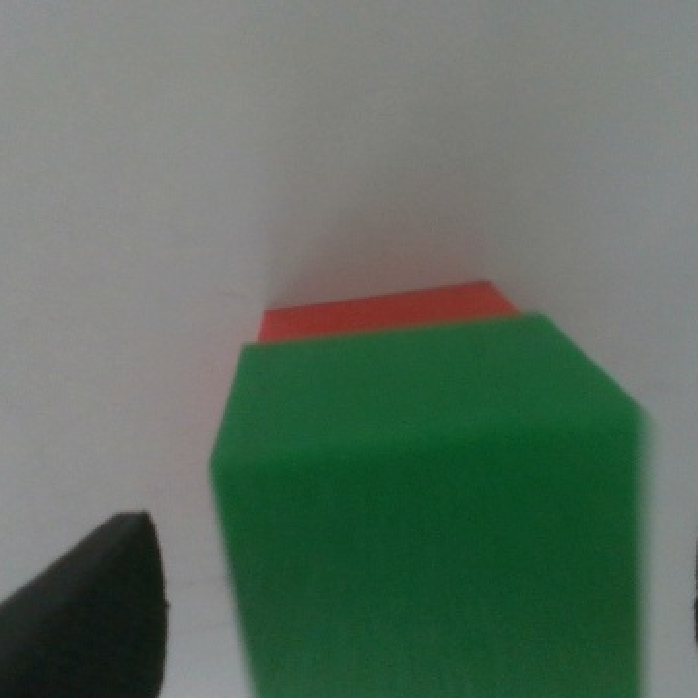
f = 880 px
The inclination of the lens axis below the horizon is 76 degrees.
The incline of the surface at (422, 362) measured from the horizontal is 75 degrees.
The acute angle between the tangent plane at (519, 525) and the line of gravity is 80 degrees.
